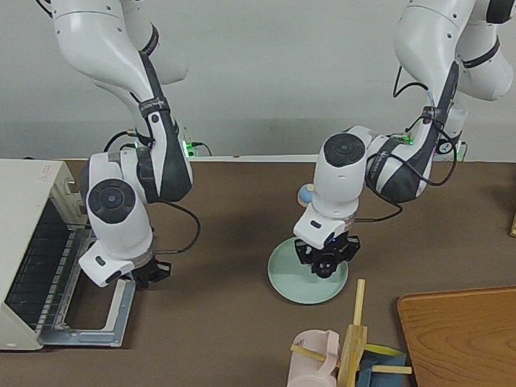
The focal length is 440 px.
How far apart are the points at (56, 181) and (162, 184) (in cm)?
32.1
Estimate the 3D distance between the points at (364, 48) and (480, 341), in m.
1.172
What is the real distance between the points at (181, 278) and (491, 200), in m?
0.814
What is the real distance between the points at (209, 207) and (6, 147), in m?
1.352
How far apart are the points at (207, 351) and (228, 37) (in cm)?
118.1
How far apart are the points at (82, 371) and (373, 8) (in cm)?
142.2
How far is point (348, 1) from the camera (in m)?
1.496
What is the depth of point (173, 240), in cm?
108.3
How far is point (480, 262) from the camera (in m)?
1.053
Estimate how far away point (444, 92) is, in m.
0.753
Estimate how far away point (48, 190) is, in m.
0.898
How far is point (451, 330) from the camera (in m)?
0.946
